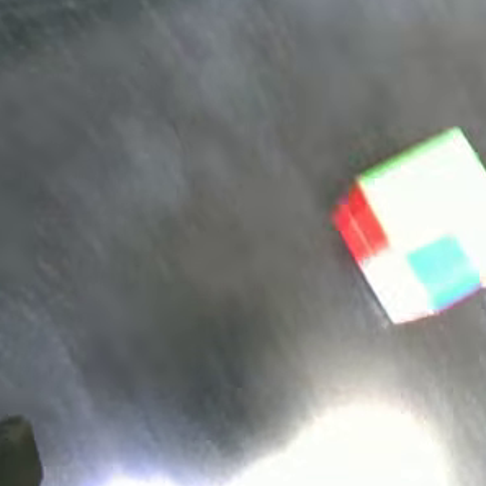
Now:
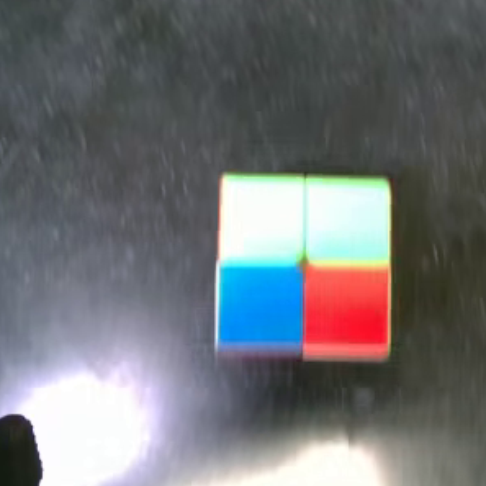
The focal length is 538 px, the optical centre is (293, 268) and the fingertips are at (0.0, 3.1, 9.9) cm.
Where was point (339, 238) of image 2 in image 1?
[459, 193]
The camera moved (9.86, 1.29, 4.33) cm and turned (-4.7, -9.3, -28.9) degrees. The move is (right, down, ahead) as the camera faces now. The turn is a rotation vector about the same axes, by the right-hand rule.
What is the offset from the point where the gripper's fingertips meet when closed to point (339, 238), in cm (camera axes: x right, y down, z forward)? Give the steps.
Same point in image 1: (459, 193)
Lens distortion: small
With the camera's turn undone = (459, 193) rotated by (4.7, 9.3, 28.9) degrees = (588, 262)
Parallax in x = 588 - 339 = 249 px
Pixels from centre = 588 - 293 = 295 px
Depth = (focal length * move right - pixels from centre * move ahead) / parallax = (538 * 9.86 - 295 * 4.33) / 249 = (5304.68 - 1277.35) / 249 = 4027.33 / 249 = 16.2 cm
Right of the camera = (x - centre x) * depth / focal length = (339 - 293) * 16.2 / 538 = 1.4 cm
Down from the camera = (y - centre y) * depth / focal length = (238 - 268) * 16.2 / 538 = -0.9 cm
From the fingertips = (right, down, depth) - fingertips = (1.4, -0.9, 16.2) - (0.0, 3.1, 9.9) = (1.4, -4.0, 6.3) cm
Would closing now pinch that exact spot? no
